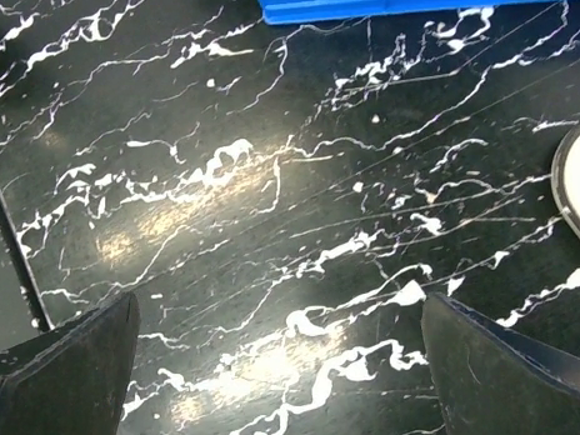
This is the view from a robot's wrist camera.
By what amount is the surface at (349, 73) deeper than the surface at (486, 406)?
=> The surface at (349, 73) sits 25.2cm further back.
Distance of the surface at (199, 430) from camera < 50cm?
=> Yes
Give me the range from the camera to the surface at (203, 39).
=> 37.7cm, roughly.
Depth estimate for the surface at (524, 173), please.
=> Maybe 32.1cm.
distance from camera to the surface at (240, 198)?
=> The depth is 35.5cm.
How far is the surface at (68, 3) from where the picture was taken?
=> The depth is 40.6cm.
